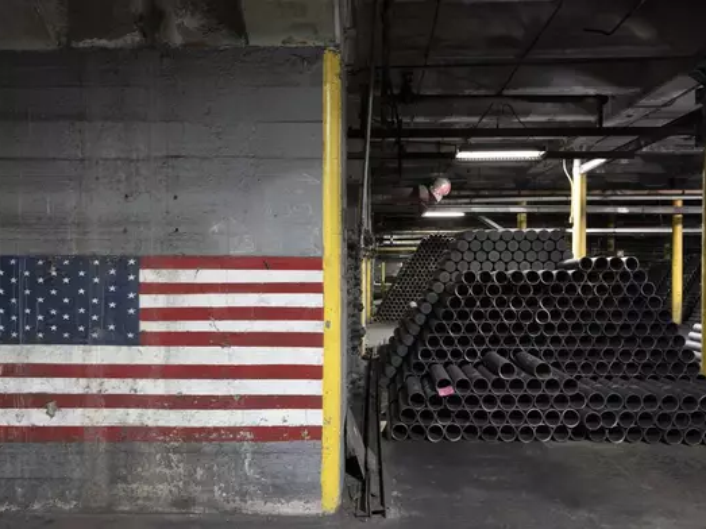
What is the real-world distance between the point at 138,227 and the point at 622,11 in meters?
5.19

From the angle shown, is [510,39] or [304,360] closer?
[304,360]

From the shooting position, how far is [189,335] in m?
3.99

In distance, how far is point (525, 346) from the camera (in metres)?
6.80

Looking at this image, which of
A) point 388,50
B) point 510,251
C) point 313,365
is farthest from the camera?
point 510,251

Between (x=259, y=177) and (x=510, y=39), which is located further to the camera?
(x=510, y=39)

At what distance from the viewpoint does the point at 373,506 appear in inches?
160

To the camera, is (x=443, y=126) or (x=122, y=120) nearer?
(x=122, y=120)

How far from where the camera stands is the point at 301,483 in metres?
3.93

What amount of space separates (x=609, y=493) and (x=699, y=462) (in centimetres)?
148

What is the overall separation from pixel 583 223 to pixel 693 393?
20.6 ft

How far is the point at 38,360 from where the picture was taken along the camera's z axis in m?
4.04

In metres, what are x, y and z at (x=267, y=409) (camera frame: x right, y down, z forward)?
(-0.62, 1.06, 3.96)

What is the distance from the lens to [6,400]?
4.03m

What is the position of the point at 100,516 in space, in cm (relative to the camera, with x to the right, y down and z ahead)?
(-181, 181, 393)

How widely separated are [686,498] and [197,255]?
428cm

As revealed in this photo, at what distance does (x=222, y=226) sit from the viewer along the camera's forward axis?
158 inches

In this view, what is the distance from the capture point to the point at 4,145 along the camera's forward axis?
406cm

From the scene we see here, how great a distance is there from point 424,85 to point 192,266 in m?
4.78

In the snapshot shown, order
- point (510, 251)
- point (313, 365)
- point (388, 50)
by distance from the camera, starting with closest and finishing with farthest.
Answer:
point (313, 365)
point (388, 50)
point (510, 251)

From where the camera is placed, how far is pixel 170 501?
3.96 metres

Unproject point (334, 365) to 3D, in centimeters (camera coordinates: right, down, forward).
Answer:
(-14, 73, 394)

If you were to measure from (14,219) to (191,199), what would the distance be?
132 cm
